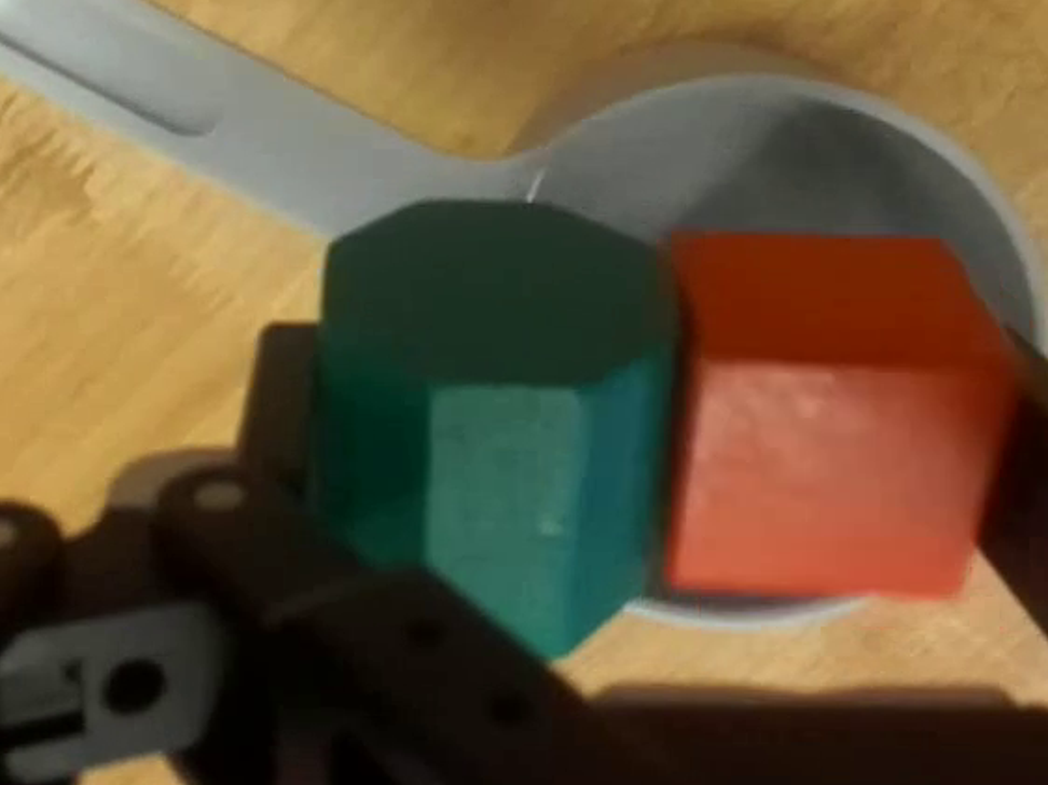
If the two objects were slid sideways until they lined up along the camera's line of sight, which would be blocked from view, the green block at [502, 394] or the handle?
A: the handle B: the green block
A: the handle
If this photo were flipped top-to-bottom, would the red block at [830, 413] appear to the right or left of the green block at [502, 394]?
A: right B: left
A: right
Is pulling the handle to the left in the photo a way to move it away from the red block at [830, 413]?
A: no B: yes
B: yes
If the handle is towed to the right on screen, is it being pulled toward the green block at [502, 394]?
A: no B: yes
B: yes
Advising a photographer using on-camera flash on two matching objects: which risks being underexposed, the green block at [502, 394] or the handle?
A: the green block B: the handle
B: the handle
